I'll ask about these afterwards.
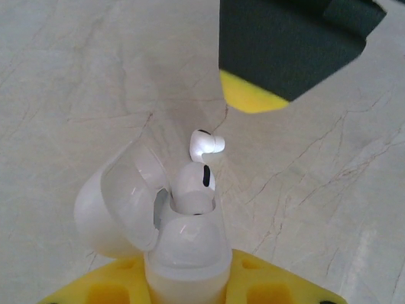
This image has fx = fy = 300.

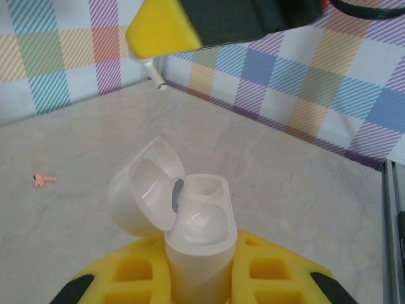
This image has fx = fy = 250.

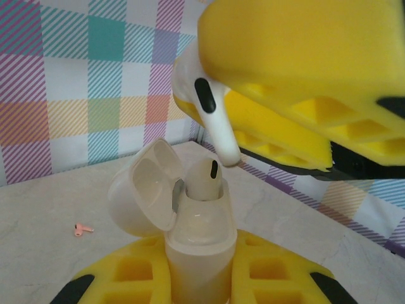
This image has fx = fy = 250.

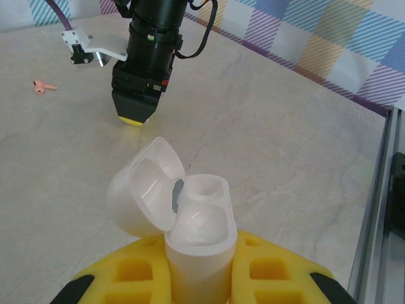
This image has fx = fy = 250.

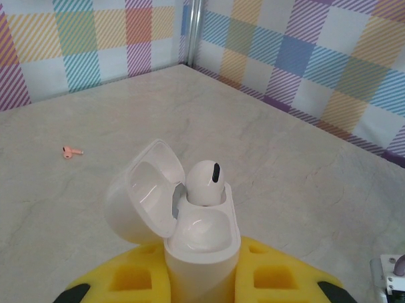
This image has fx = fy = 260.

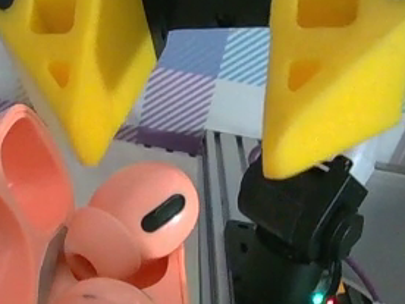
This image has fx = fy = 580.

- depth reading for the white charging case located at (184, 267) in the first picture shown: 6.5 cm
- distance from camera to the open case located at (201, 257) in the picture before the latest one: 6.4 cm
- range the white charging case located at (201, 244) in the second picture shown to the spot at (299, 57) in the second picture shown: 68.7 cm
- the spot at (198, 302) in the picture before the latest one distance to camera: 6.8 cm
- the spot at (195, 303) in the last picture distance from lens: 49.8 cm
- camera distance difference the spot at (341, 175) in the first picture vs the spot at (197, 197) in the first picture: 11.6 cm
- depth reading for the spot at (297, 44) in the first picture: 11.7 cm
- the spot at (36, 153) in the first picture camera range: 19.3 cm
